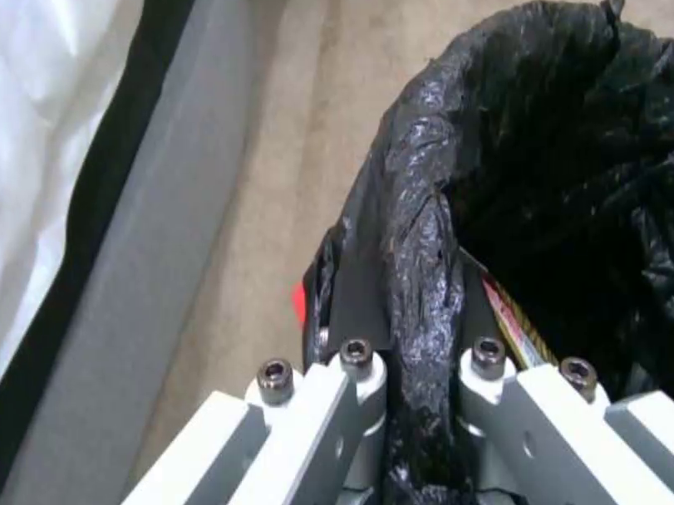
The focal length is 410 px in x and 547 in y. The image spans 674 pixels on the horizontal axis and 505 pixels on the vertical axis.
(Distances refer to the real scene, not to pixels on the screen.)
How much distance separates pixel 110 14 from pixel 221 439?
1.459 ft

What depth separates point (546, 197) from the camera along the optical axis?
181 mm

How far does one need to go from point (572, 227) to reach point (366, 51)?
0.74 m

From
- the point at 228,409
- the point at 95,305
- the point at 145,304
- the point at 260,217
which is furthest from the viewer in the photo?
the point at 260,217

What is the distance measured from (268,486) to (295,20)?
1011 millimetres

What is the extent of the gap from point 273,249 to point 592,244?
52.8cm

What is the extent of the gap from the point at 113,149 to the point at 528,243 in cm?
48.4

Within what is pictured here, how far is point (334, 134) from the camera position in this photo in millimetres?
760

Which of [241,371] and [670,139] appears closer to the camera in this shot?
[670,139]

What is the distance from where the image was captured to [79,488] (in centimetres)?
45.7

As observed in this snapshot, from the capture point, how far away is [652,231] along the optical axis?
0.18 m

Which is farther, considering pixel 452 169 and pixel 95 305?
pixel 95 305

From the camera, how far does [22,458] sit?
0.39 m

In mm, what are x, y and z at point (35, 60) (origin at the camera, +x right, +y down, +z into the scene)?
(-241, -116, 341)

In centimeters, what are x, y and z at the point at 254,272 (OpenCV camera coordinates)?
(-12.8, 2.3, 65.5)

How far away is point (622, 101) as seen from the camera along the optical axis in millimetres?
161

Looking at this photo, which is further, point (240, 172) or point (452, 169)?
point (240, 172)

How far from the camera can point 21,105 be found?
327mm

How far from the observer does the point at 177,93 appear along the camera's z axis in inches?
24.28

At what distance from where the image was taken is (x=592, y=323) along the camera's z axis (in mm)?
205

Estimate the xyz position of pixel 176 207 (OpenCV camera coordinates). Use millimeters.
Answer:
(-229, -49, 602)

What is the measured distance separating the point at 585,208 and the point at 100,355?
49.3 cm

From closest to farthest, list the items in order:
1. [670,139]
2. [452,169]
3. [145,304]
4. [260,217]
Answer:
[452,169] → [670,139] → [145,304] → [260,217]
